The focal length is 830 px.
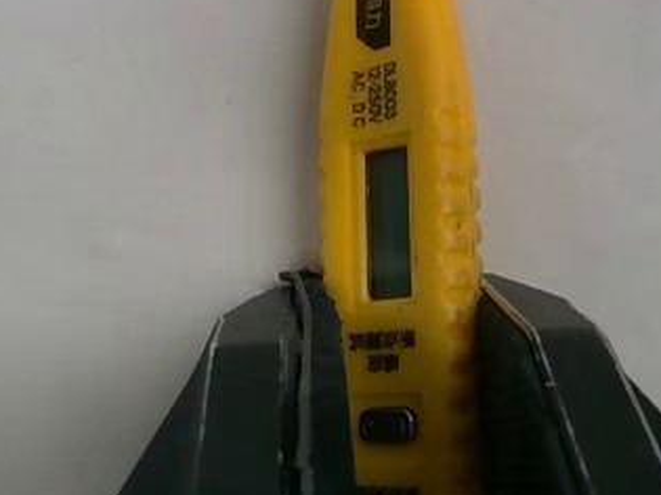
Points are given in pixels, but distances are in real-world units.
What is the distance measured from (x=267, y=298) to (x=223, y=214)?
1.7 cm

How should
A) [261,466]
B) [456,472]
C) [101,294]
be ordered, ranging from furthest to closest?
[101,294]
[456,472]
[261,466]

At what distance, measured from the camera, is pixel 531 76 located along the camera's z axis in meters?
0.112

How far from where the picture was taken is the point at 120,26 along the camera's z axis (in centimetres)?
11.6

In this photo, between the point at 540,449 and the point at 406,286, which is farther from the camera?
the point at 406,286

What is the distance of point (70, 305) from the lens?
0.356ft

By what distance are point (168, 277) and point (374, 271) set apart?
0.029 m

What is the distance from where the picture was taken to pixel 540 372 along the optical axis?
0.233 feet

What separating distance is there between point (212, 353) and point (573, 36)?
7.0 cm

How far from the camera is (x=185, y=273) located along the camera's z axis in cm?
10.8

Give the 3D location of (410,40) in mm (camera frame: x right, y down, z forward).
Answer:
(9, -24, 98)

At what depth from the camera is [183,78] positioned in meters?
0.114

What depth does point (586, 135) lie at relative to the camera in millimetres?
111

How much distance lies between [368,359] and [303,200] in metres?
0.026

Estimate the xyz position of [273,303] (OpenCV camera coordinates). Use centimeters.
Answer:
(-0.6, 0.6, 9.5)

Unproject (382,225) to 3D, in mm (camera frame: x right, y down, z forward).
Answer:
(6, -3, 95)

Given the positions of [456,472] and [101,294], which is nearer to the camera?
[456,472]

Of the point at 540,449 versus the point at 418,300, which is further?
the point at 418,300

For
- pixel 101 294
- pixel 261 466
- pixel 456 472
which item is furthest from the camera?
pixel 101 294

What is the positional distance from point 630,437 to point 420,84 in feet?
0.158

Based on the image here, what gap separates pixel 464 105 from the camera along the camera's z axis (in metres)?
0.097

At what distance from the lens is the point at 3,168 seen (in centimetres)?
11.4
